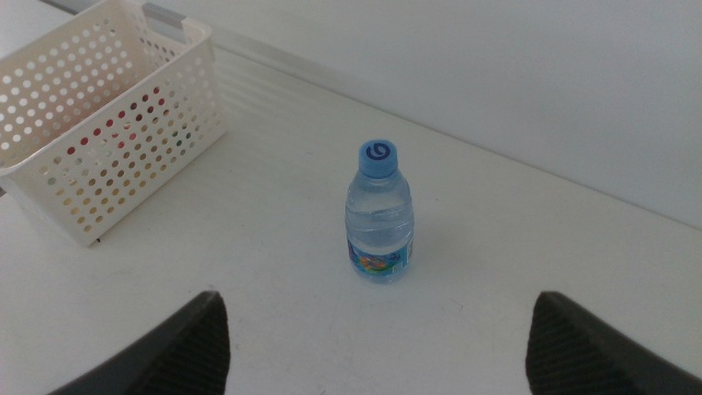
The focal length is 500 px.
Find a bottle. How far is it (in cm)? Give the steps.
Pixel: (381, 214)
Opposite edges: (344, 210), (412, 210)
Size in the image = 412 - 344 = 68 px
True size ≈ 6.0 cm
Distance from the camera = focal length × true size / size in the image = 500 × 6.0 / 68 = 44.1 cm
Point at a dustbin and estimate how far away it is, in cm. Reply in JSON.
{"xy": [100, 122], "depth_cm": 48.9}
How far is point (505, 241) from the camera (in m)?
0.55
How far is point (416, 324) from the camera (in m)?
0.49
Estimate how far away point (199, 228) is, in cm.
57.4
